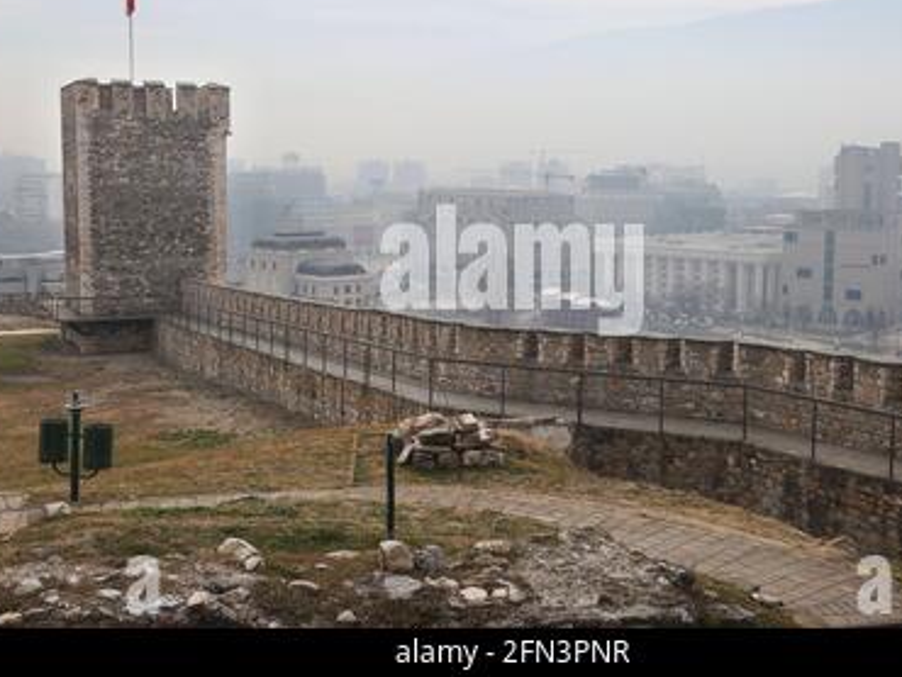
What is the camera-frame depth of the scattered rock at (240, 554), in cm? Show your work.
Edges: (222, 541), (261, 566)
Real span across the view ≈ 29.7 cm
Apparent span = √((261 - 222)² + (566 - 541)²) = 46 px
Focal length ≈ 1230 px
Distance from the camera = focal length × real span / apparent span = 1230 × 29.7 / 46 = 794.2 cm
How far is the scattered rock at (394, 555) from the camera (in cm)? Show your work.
Edges: (378, 555), (413, 555)
Real span across the view ≈ 21.1 cm
Apparent span = 413 - 378 = 35 px
Distance from the camera = focal length × real span / apparent span = 1230 × 21.1 / 35 = 741.5 cm
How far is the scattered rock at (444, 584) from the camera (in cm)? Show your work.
Edges: (426, 580), (458, 589)
Real span across the view ≈ 19.5 cm
Apparent span = √((458 - 426)² + (589 - 580)²) = 33 px
Distance from the camera = focal length × real span / apparent span = 1230 × 19.5 / 33 = 726.8 cm
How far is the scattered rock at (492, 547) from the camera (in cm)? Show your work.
Edges: (473, 547), (511, 547)
Real span across the view ≈ 25.6 cm
Apparent span = 511 - 473 = 38 px
Distance from the camera = focal length × real span / apparent span = 1230 × 25.6 / 38 = 828.6 cm
